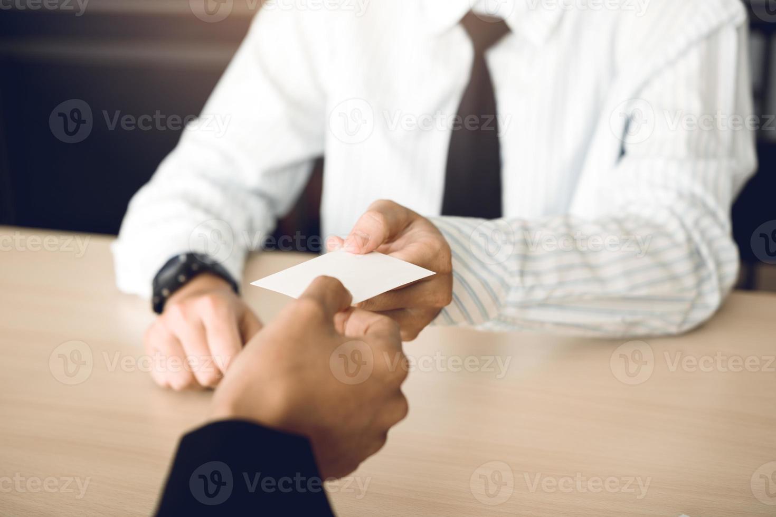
<question>The white business card at (348, 273) or the black wristwatch at (184, 276): which one is nearer the camera? Answer in JSON.</question>
<answer>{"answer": "white business card"}</answer>
<question>how big is the white business card at (348, 273) lengthwise
Use cm. Answer in JSON.</question>
<answer>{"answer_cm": 9.3}</answer>
